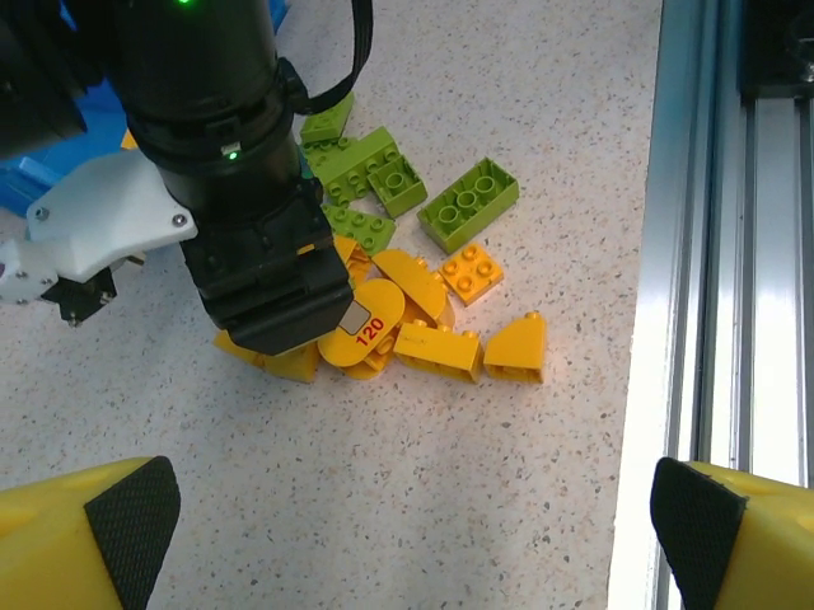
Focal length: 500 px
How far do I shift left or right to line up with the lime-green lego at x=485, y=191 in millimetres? Right 48 millimeters.
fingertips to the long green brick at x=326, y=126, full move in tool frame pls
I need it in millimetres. Left 73 millimeters, up 20 millimeters, forward 350 millimeters.
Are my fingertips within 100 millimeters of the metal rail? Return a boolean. False
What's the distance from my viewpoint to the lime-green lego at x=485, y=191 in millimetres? 343 millimeters.
